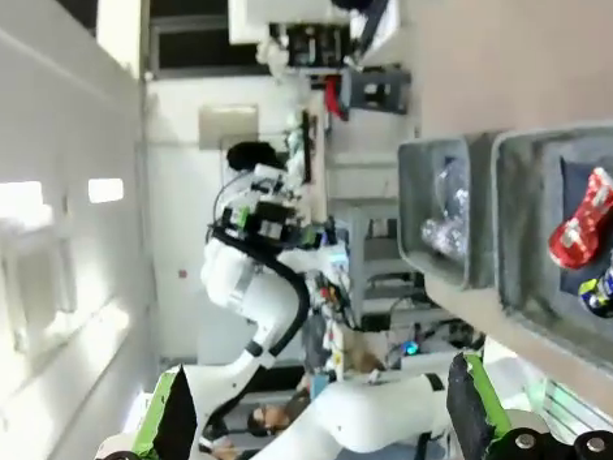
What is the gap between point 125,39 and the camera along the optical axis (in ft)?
16.881

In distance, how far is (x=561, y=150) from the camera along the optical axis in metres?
0.497

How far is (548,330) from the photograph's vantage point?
0.469m

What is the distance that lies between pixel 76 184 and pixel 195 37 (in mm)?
2816

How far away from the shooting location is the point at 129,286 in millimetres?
4695

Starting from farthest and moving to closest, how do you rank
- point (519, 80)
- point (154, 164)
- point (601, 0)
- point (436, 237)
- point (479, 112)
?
point (154, 164) > point (436, 237) > point (479, 112) > point (519, 80) > point (601, 0)

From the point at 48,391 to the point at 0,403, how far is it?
0.559 metres

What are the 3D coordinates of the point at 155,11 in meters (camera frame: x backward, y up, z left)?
(-5.370, 2.757, 1.884)

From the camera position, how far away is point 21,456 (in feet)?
6.836

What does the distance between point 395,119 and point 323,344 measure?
2404mm

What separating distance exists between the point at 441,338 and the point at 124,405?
3.101 metres

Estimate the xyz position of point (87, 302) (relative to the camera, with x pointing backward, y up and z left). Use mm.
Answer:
(-3548, -575, 1763)

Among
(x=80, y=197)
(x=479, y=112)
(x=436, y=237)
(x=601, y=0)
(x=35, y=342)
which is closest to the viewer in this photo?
(x=601, y=0)

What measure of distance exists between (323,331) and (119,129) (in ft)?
11.392

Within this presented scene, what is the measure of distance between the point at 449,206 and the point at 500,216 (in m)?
0.309

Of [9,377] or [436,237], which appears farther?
[9,377]

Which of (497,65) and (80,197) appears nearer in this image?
(497,65)

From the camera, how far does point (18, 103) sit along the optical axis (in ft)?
8.548

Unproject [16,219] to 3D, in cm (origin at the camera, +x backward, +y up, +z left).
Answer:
(-252.3, 7.8, 175.4)

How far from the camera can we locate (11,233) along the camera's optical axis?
2.438 metres

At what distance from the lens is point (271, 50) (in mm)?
4625

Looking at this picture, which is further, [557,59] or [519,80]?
[519,80]

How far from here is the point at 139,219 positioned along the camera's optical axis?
17.524 ft
